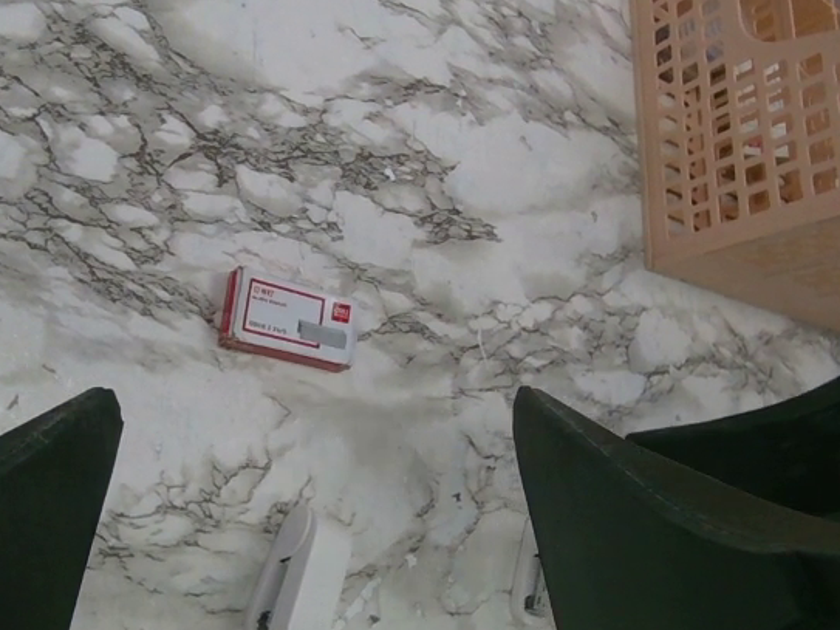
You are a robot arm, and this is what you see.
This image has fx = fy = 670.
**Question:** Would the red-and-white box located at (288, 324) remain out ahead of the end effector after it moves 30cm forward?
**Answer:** nope

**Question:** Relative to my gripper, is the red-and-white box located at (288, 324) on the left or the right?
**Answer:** left

